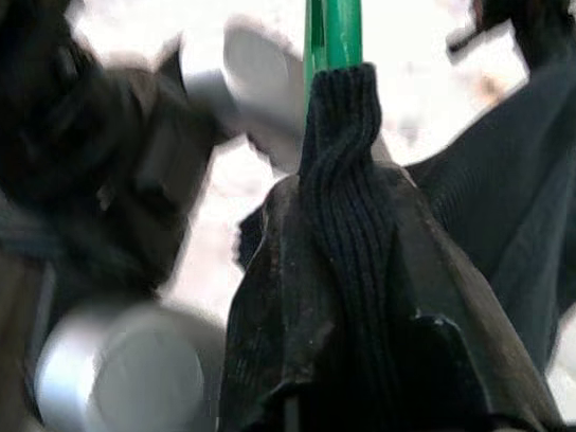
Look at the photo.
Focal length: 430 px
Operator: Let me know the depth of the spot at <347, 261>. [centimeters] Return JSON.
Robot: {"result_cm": 6.1}
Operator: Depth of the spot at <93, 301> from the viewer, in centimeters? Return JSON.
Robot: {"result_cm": 27.1}
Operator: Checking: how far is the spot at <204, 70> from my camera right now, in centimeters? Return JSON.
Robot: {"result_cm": 32.2}
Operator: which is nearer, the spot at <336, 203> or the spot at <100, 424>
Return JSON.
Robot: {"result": "spot at <336, 203>"}
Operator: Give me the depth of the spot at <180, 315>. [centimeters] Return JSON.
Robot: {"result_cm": 25.9}
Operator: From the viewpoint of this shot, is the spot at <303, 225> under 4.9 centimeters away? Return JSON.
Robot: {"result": false}
